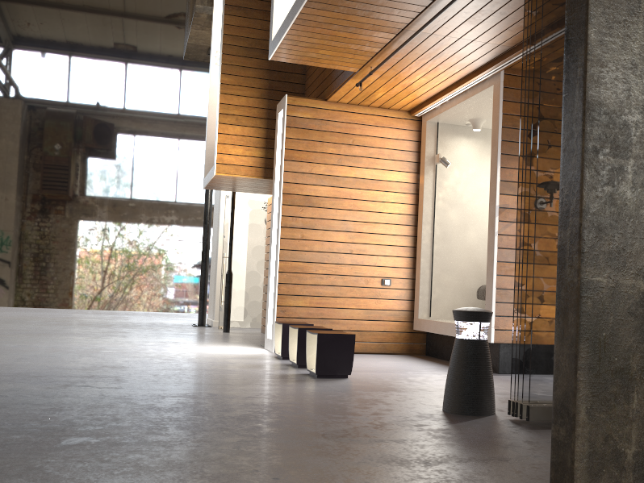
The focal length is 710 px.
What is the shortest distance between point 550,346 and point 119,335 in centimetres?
724

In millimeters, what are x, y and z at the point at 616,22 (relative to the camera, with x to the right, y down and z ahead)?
(1083, -805, 2608)

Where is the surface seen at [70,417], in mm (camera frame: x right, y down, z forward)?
(-1385, 972, 3983)

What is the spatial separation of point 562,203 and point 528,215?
6.18 ft

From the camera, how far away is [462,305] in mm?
8871

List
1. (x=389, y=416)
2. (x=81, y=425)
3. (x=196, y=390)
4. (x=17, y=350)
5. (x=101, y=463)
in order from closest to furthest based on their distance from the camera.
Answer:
(x=101, y=463) < (x=81, y=425) < (x=389, y=416) < (x=196, y=390) < (x=17, y=350)

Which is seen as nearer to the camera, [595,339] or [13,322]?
[595,339]

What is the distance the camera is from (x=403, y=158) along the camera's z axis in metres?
8.97

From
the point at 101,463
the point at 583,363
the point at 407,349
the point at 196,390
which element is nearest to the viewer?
the point at 583,363

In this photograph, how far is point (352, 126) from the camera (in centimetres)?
882

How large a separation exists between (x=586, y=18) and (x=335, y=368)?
164 inches

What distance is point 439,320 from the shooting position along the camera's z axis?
837 cm

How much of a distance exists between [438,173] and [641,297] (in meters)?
6.40

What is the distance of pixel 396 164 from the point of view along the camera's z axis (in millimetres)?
8939

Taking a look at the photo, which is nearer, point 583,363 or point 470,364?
point 583,363

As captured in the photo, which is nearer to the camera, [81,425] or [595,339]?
[595,339]

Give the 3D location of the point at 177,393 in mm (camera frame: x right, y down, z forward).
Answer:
(-1009, 1060, 5010)

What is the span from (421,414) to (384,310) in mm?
4274

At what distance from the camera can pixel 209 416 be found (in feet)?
13.7

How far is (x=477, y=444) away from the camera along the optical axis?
3655 mm

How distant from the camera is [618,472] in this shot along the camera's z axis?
8.25 ft

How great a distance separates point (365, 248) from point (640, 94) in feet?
20.4

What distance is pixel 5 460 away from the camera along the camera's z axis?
3.01 m
